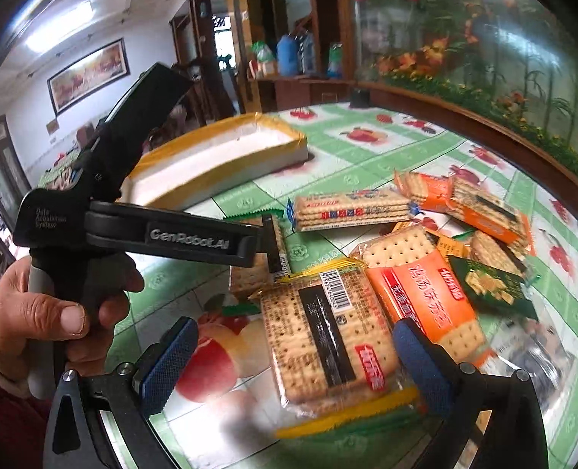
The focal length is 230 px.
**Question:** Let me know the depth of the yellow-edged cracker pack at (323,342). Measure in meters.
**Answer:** 0.111 m

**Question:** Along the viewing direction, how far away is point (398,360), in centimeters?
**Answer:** 10.0 cm

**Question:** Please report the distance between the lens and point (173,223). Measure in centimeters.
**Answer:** 9.8 cm

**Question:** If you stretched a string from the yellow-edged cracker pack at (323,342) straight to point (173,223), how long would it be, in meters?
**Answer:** 0.095 m

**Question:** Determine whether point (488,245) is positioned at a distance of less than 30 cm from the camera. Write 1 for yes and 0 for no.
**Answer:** 1

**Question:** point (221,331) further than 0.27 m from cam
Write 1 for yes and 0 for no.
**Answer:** 0

